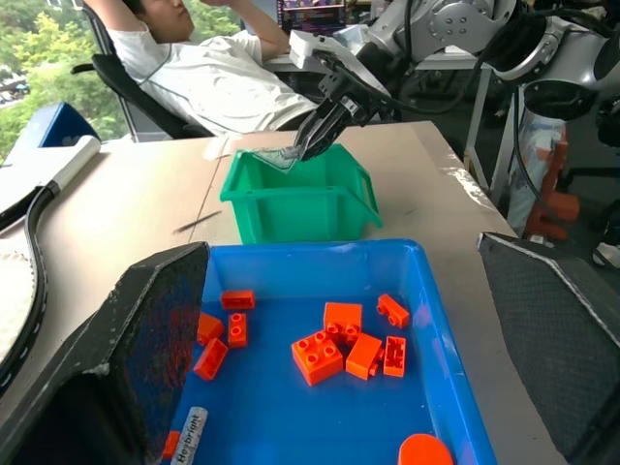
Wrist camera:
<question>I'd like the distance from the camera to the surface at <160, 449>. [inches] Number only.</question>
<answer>2.7</answer>
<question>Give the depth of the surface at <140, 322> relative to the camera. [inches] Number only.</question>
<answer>2.5</answer>
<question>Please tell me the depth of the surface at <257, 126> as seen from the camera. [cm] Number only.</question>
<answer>102.3</answer>
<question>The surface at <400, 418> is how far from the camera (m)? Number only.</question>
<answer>0.264</answer>
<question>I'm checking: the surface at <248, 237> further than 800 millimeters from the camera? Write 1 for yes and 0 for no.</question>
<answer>0</answer>
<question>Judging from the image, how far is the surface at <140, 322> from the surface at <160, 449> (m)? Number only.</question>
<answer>0.026</answer>
